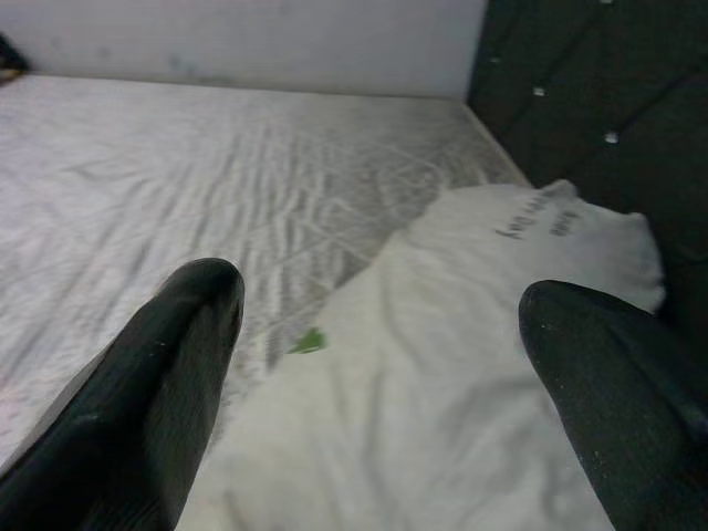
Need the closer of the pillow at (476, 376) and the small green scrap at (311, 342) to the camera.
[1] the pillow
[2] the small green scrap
1
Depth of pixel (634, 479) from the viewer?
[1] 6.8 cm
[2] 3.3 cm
1
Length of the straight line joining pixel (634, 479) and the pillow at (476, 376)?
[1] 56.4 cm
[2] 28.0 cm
2
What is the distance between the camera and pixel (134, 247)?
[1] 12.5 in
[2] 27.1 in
2
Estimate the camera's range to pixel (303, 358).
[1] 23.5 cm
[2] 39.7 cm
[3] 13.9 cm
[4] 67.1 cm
2
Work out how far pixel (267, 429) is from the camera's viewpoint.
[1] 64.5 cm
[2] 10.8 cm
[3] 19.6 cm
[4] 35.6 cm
4
